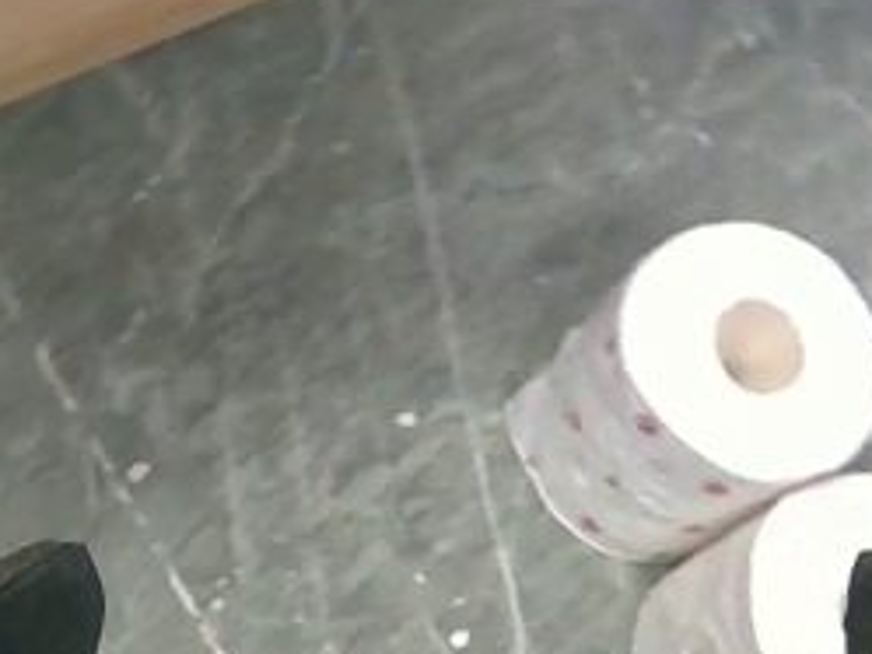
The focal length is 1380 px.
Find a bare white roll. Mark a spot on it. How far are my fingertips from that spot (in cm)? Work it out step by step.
Where the fingertips would meet: at (533, 581), depth: about 14.9 cm
Bare white roll: at (723, 379), depth: about 49.8 cm
Ahead = object depth - fingertip depth = 49.8 - 14.9 = 34.9 cm
Right of the fingertips: about 7.2 cm
Down from the fingertips: about -2.9 cm
Distance = sqrt(ahead^2 + right^2 + down^2) = sqrt(34.9^2 + 7.2^2 + (-2.9)^2) = 35.8 cm
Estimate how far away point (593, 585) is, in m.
0.578
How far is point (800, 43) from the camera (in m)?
0.736
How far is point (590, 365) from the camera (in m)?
0.518
